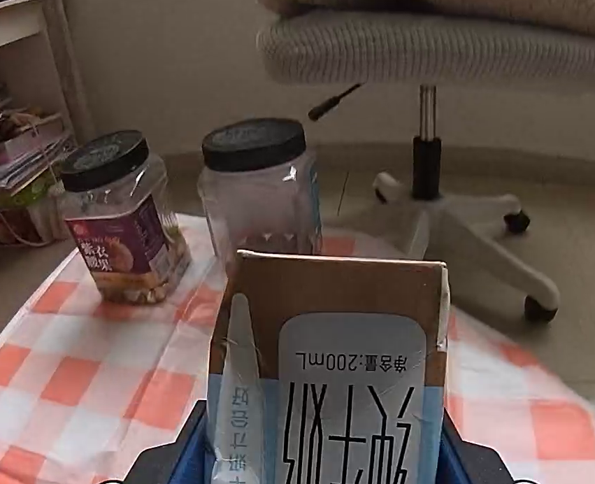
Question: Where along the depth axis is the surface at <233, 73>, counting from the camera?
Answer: about 118.3 cm

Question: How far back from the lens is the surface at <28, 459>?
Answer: about 28.7 cm

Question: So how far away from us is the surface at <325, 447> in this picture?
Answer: about 8.8 cm

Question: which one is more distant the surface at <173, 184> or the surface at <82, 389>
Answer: the surface at <173, 184>

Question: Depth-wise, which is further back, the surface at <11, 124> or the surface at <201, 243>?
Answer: the surface at <11, 124>

